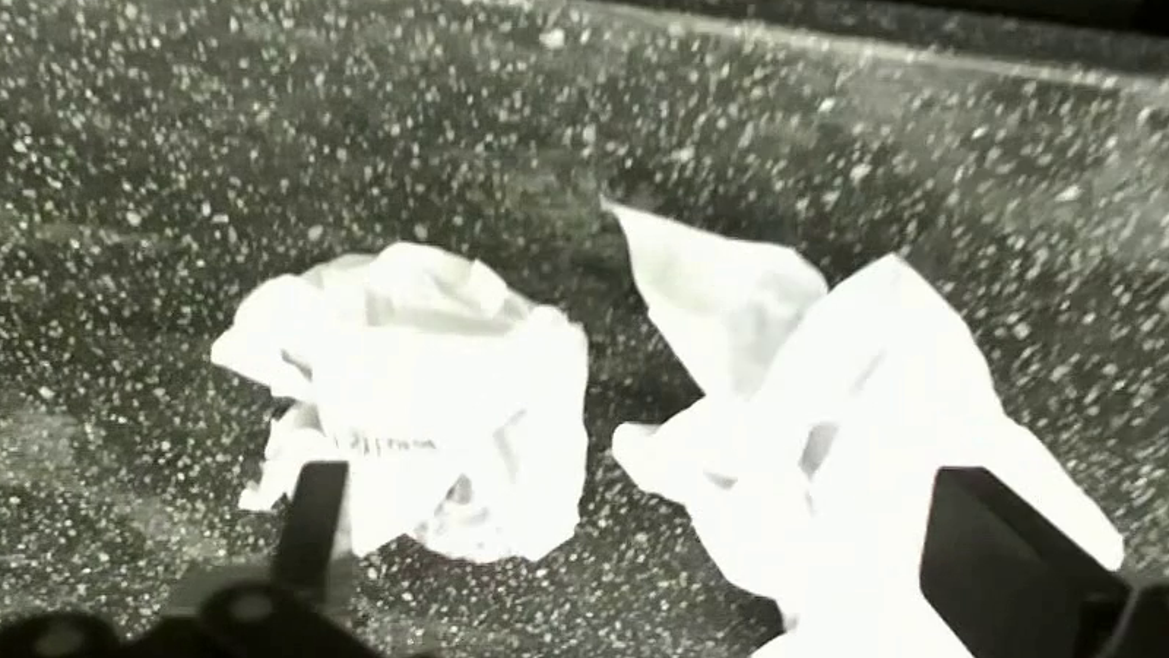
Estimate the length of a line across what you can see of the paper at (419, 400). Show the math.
Physical span ≈ 7.7 cm
Opposite edges: (272, 390), (581, 412)
Span in the image = √((581 − 272)² + (412 − 390)²) = 310 px
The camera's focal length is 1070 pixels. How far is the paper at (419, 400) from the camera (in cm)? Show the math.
Distance = focal length × physical span ÷ span in the image = 1070 × 7.7 ÷ 310 = 26.6 cm
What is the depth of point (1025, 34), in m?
0.242
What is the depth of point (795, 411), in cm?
24.6
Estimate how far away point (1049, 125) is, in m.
0.241
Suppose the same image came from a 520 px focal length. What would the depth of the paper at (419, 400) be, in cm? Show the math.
Distance = focal length × physical span ÷ span in the image = 520 × 7.7 ÷ 310 = 12.9 cm
